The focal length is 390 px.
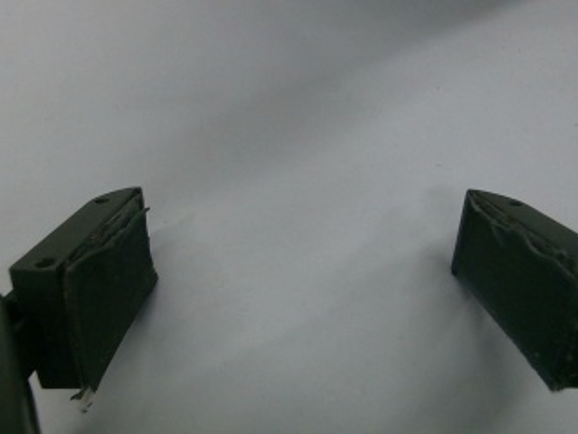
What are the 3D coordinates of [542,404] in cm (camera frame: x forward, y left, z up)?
(9.2, -5.9, -4.3)

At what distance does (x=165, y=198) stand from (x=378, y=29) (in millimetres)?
98

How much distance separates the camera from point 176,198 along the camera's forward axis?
0.110m

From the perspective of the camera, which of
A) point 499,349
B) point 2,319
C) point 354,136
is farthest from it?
point 354,136

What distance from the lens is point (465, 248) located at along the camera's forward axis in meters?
0.087

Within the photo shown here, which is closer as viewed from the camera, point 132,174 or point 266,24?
point 132,174

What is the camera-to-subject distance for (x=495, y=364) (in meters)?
0.095

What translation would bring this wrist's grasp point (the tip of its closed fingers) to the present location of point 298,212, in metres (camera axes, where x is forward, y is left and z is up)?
(-0.002, 0.004, 0.003)

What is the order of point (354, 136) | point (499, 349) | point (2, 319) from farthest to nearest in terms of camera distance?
point (354, 136) → point (499, 349) → point (2, 319)

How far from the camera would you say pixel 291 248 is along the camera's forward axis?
0.105 m

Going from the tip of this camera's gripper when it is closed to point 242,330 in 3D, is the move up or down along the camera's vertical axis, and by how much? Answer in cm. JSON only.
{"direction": "down", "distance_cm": 2.6}

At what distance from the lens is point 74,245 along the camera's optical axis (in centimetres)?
6.3

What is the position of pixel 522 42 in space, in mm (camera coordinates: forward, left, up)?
(143, -85, 63)

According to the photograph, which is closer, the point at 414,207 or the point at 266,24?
the point at 414,207

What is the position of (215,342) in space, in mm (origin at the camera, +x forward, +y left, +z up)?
(94, 18, -30)

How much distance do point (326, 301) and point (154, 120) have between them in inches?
2.99

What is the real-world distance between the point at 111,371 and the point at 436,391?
0.076 meters

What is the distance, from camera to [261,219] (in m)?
0.109

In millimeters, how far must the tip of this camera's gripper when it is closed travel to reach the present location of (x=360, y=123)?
37

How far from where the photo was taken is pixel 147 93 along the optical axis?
0.414ft

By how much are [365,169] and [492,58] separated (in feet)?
0.222

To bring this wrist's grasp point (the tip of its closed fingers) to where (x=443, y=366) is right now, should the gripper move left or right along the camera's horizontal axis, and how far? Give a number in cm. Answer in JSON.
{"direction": "right", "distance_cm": 3.0}

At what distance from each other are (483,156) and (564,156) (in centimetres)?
2.6

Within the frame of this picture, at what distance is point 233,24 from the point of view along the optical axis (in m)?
0.141

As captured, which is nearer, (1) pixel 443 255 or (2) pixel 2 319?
(2) pixel 2 319

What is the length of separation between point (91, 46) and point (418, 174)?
0.388ft

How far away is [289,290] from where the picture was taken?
10.1cm
